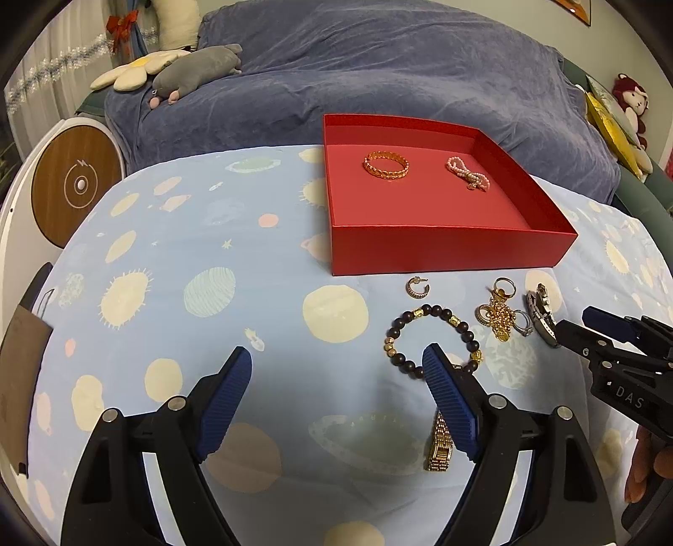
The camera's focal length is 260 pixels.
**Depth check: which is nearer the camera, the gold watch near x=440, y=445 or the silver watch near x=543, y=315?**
gold watch

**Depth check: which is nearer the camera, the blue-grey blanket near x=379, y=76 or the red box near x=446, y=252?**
red box

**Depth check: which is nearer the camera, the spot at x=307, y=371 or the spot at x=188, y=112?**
spot at x=307, y=371

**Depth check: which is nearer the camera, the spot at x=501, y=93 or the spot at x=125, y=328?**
spot at x=125, y=328

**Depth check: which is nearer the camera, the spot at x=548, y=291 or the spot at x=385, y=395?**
spot at x=385, y=395

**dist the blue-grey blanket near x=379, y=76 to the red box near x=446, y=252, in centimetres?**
86.3

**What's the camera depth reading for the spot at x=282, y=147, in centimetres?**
33.9

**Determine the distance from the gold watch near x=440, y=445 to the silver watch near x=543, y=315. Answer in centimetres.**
13.8

